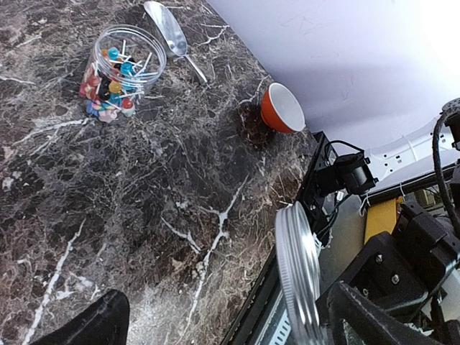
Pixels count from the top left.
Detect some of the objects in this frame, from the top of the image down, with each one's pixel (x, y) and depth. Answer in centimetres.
- metal scoop: [166, 22]; 34.6 cm
- colorful lollipop: [113, 53]; 25.2 cm
- clear jar: [124, 62]; 24.9 cm
- colorful lollipop: [126, 67]; 24.8 cm
- colorful lollipop: [93, 80]; 23.7 cm
- colorful lollipop: [114, 87]; 24.7 cm
- colorful lollipop: [82, 90]; 25.8 cm
- colorful lollipop: [104, 95]; 24.5 cm
- colorful lollipop: [114, 98]; 25.7 cm
- colorful lollipop: [126, 103]; 27.2 cm
- orange cup: [281, 111]; 52.0 cm

